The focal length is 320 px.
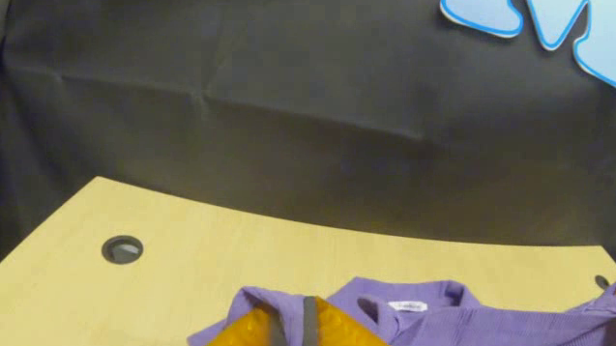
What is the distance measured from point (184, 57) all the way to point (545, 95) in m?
0.573

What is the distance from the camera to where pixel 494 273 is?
427 mm

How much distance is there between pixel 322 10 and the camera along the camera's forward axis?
14.46 inches

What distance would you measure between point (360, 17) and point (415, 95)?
14.4 centimetres

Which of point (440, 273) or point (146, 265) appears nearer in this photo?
point (146, 265)

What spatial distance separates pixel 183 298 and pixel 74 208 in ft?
0.833

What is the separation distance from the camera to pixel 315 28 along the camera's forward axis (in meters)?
0.379

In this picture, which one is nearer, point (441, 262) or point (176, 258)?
point (176, 258)

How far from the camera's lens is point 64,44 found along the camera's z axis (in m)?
0.386

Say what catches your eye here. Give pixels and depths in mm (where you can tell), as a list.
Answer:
- table (81,326): 226 mm
- garment (497,345)

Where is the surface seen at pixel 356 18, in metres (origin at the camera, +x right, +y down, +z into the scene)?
(0.068, -0.235, 0.367)

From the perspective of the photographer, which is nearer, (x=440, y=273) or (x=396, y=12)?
(x=396, y=12)

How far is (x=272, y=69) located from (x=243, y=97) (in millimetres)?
64

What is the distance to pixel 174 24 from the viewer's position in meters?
0.391

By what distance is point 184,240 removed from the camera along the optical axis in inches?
15.63

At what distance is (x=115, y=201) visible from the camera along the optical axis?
430mm

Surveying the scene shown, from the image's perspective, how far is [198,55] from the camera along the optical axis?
0.410 metres

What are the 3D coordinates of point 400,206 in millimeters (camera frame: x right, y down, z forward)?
(151, 63, 486)
